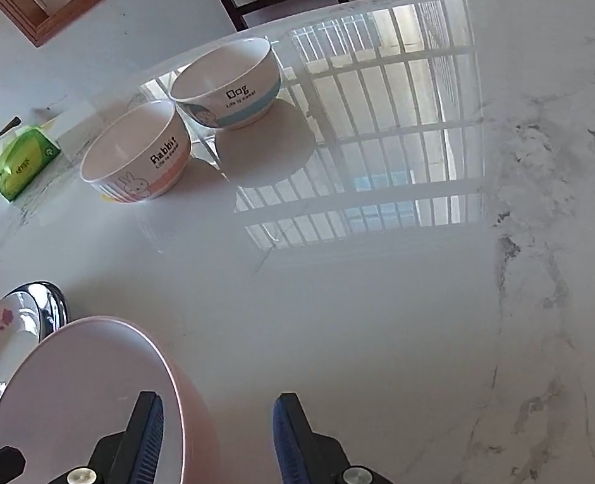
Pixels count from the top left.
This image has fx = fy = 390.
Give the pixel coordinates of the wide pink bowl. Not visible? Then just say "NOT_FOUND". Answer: (84, 412)
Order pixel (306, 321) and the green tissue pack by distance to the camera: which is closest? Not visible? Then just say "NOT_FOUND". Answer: pixel (306, 321)
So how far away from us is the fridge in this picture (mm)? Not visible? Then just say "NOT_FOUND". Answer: NOT_FOUND
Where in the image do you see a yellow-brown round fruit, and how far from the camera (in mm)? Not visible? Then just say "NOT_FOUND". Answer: NOT_FOUND
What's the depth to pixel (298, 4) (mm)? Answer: 1011 mm
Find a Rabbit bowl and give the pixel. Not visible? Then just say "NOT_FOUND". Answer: (134, 162)
